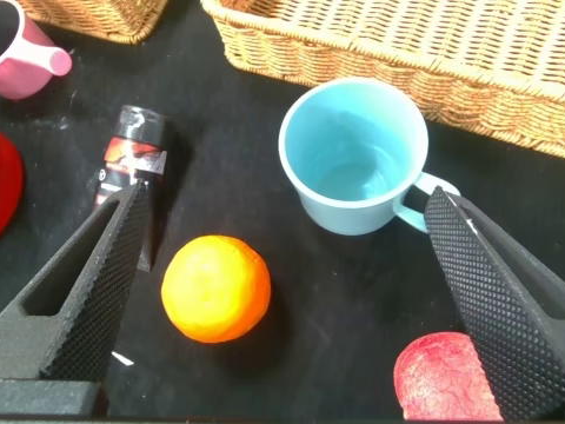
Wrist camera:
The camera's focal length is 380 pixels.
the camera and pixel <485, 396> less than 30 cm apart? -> Yes.
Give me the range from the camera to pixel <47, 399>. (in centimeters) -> About 6.0 cm.
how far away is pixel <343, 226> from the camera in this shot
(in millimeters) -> About 251 mm.
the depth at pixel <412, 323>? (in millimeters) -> About 270 mm.
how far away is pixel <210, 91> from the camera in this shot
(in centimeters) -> About 35.3 cm.
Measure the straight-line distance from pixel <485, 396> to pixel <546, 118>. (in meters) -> About 0.177 m.
